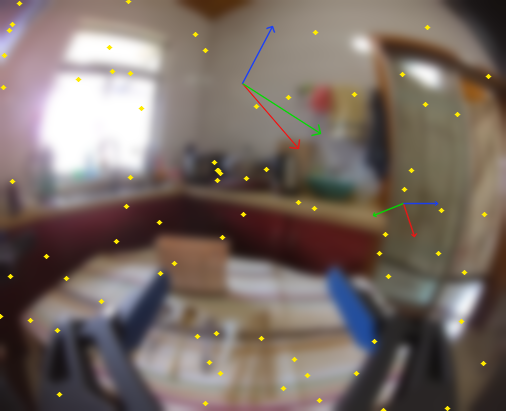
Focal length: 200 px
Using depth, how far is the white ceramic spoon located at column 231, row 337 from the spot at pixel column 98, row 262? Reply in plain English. Taking depth into account, the white ceramic spoon located at column 231, row 337 and the spot at pixel column 98, row 262 are 56.4 centimeters apart.
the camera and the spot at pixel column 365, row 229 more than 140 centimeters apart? no
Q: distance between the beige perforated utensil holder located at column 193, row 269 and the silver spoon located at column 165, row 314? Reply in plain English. The segment joining the beige perforated utensil holder located at column 193, row 269 and the silver spoon located at column 165, row 314 has a length of 13.3 centimeters.
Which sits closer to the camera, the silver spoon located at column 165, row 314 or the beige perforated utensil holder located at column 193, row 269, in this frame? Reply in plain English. Out of the silver spoon located at column 165, row 314 and the beige perforated utensil holder located at column 193, row 269, closest to the camera is the silver spoon.
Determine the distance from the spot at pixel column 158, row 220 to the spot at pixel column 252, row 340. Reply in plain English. The estimated distance from the spot at pixel column 252, row 340 to the spot at pixel column 158, row 220 is 94.1 centimeters.
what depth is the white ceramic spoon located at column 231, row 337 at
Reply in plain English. The white ceramic spoon located at column 231, row 337 has a depth from the camera of 33.4 centimeters.
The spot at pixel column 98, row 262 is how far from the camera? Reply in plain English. The spot at pixel column 98, row 262 lies at roughly 54.6 centimeters from the camera.
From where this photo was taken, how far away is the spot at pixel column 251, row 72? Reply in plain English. The distance between the lens and the spot at pixel column 251, row 72 is 135.8 centimeters.
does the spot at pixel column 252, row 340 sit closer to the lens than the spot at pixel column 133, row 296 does no
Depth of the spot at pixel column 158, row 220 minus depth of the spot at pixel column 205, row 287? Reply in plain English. The difference in camera distance, the spot at pixel column 158, row 220 minus the spot at pixel column 205, row 287, is 60.8 centimeters.
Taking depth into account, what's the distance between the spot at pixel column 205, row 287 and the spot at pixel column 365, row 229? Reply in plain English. The distance separating the spot at pixel column 205, row 287 and the spot at pixel column 365, row 229 is roughly 57.5 centimeters.
